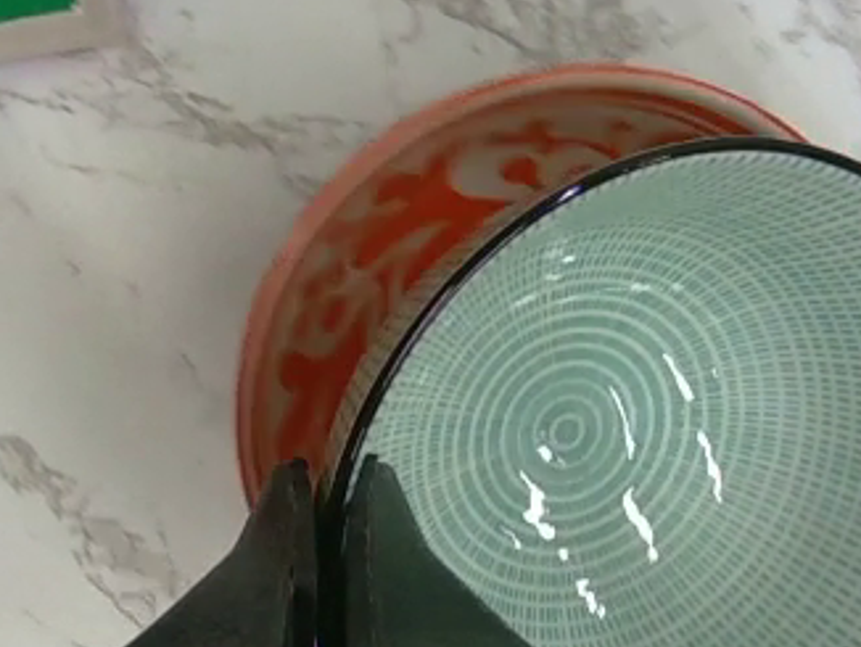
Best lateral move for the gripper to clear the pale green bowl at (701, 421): left.
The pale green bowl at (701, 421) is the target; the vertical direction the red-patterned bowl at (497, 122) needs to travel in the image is down.
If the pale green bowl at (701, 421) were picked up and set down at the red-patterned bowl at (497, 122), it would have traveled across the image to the left.
